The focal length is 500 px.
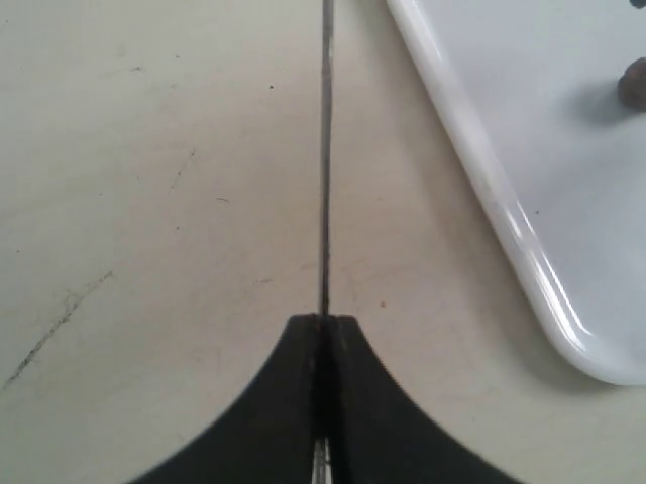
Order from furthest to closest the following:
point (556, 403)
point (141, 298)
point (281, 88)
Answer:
1. point (281, 88)
2. point (141, 298)
3. point (556, 403)

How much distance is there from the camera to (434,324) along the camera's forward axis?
0.22 metres

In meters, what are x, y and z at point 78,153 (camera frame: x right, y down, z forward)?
(-0.122, -0.033, 0.252)

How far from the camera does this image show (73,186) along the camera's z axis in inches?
9.70

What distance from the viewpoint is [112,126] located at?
25.5 cm

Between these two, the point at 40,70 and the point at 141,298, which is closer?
the point at 141,298

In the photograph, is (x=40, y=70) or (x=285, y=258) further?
(x=40, y=70)

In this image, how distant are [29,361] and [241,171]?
0.13m

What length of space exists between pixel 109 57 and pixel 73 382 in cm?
16.5

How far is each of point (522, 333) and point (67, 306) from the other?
203 mm

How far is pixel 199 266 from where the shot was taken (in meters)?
0.23

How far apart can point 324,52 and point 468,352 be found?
6.48 inches

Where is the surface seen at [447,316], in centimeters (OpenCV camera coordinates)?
(5.5, 4.2, 21.8)

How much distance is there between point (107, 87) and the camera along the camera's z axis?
263 millimetres

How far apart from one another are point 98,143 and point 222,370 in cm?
13.0

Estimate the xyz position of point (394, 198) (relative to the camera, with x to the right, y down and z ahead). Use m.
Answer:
(0.035, -0.010, 0.235)

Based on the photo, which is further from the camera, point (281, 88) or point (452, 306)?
point (281, 88)

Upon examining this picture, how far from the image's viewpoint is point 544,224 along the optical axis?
226 mm

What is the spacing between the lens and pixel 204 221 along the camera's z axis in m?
0.24

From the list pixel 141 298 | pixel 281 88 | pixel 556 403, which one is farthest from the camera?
pixel 281 88

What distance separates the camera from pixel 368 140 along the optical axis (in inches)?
9.66

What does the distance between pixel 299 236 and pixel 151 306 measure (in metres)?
0.07

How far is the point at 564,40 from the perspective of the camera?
0.25m
